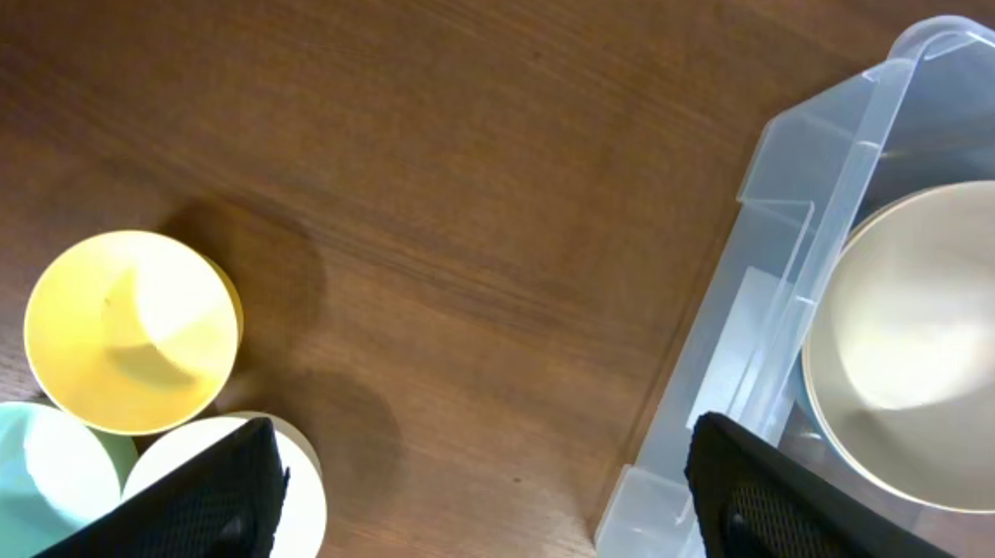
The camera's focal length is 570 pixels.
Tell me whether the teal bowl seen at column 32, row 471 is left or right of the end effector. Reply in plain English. With respect to the fingers, the teal bowl seen at column 32, row 471 is located on the left.
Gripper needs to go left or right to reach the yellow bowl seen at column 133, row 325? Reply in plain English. To grasp the yellow bowl seen at column 133, row 325, the jaws have to slide left.
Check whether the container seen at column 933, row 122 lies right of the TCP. yes
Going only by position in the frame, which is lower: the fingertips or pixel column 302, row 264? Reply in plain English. In the frame, the fingertips appear lower than pixel column 302, row 264.
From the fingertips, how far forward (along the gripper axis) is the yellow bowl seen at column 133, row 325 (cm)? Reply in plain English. The axial distance from the jaws to the yellow bowl seen at column 133, row 325 is 23.9 centimetres.
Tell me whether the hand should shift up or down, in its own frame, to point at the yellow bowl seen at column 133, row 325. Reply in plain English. To aim directly at the yellow bowl seen at column 133, row 325, the end effector must shift, in its own frame, down.
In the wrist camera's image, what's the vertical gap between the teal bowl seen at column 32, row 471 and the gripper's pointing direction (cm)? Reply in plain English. The up/down move of the end effector in its own frame that lines it up with the teal bowl seen at column 32, row 471 is 22.5 centimetres down.
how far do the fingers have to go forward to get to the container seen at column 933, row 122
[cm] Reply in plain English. Ignoring sideways offset, the container seen at column 933, row 122 is ahead of the fingertips along the gripper's axis by 28.8 centimetres.
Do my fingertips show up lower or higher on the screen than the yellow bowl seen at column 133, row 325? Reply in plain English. The fingertips are lower in the picture.
